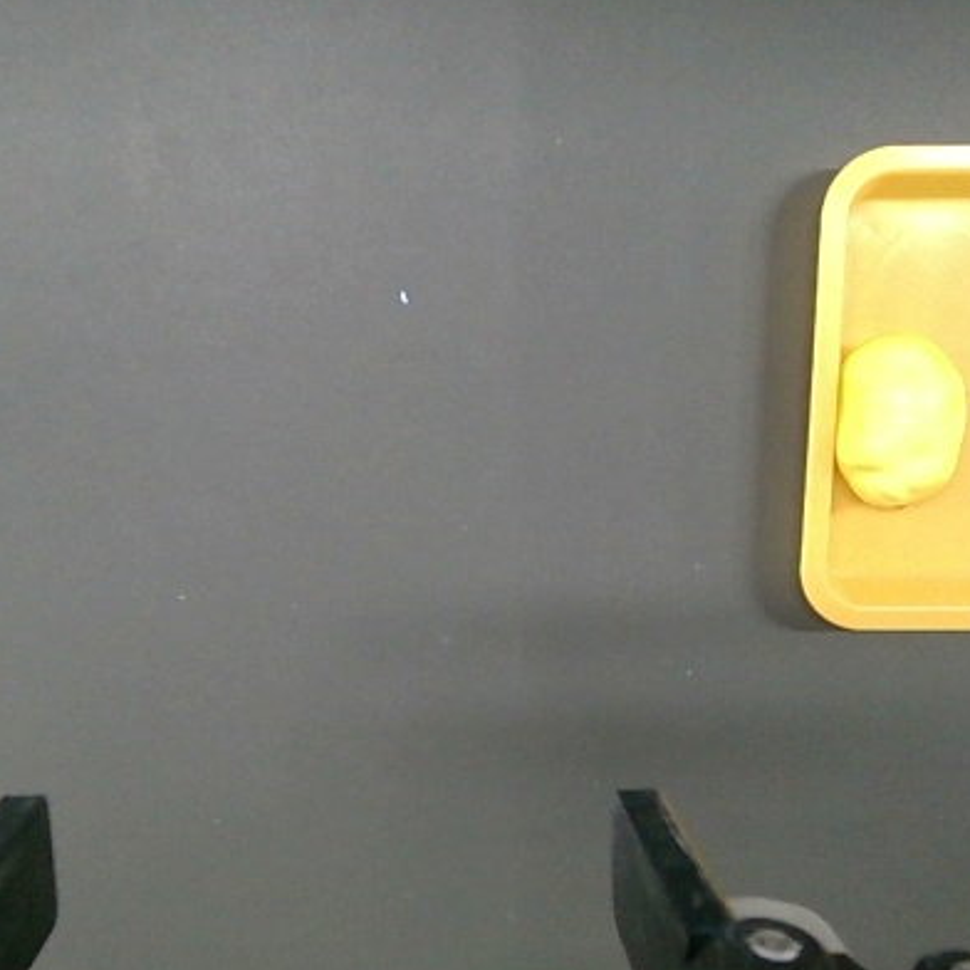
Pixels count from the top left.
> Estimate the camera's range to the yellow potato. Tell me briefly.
That's 51.1 centimeters.
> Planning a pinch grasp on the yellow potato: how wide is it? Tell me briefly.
I'd say 6.6 centimeters.
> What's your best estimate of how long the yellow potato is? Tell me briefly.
Estimated 9.4 centimeters.
